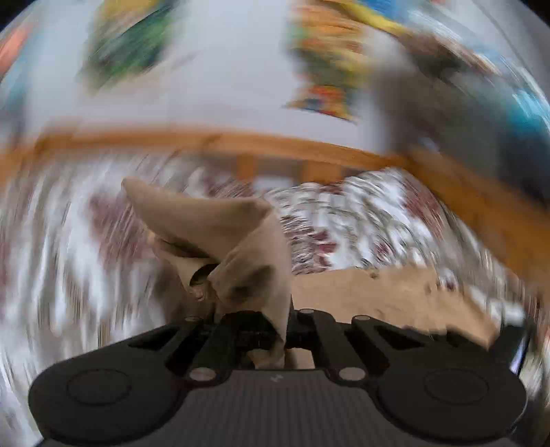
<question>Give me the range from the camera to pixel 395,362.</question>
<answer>around 0.061 metres</answer>
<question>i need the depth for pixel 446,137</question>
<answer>around 0.572 metres</answer>
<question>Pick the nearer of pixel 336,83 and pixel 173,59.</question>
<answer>pixel 173,59</answer>
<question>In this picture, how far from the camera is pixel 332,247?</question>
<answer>around 0.495 metres</answer>
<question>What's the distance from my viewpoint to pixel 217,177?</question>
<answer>around 0.616 metres</answer>
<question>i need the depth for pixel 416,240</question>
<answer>around 0.518 metres</answer>
